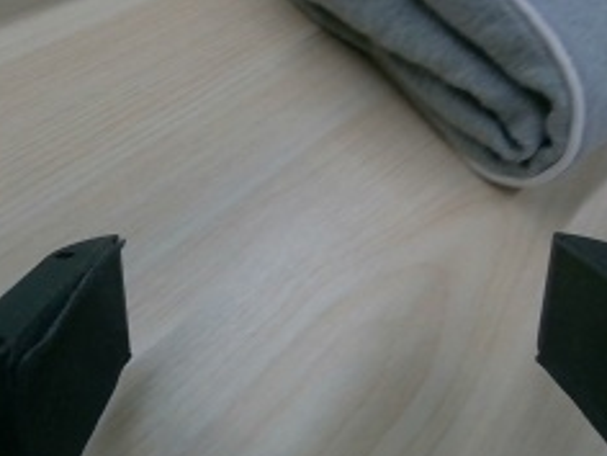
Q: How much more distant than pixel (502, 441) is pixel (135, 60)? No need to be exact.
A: 52 mm
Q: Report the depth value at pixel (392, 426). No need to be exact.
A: 116 mm
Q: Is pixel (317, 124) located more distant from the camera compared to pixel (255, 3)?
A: no
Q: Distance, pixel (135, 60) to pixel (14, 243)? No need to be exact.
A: 71 mm
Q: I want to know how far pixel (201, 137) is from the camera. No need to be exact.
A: 155 mm
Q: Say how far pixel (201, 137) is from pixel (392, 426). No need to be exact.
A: 90 mm
